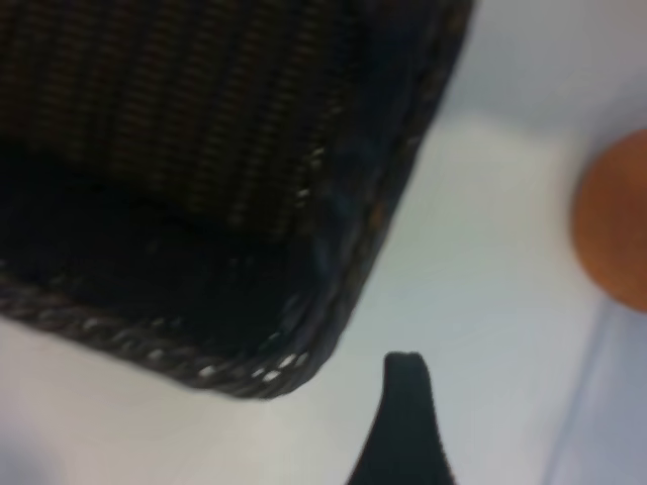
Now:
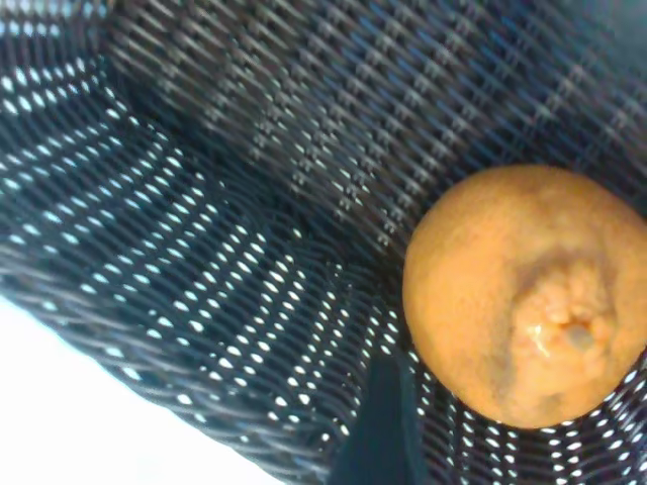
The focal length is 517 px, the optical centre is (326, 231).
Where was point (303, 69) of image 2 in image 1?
[57, 62]
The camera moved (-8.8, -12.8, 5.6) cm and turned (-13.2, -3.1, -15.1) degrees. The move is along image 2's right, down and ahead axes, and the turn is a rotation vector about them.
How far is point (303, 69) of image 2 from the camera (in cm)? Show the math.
Match in image 1: (57, 62)
Lens distortion: small
Corrected for the turn = (57, 62) rotated by (13.2, 3.1, 15.1) degrees = (135, -146)
Shift in y = -146 − 69 = -215 px
Pixels from centre = -146 − 231 = -377 px
Depth = (focal length × move down − pixels from centre × move ahead) / shift = (517 × (-12.8) − (-377) × 5.6) / (-215) = (-6617.6 − (-2111.2)) / (-215) = -4506.4 / (-215) = 21.0 cm
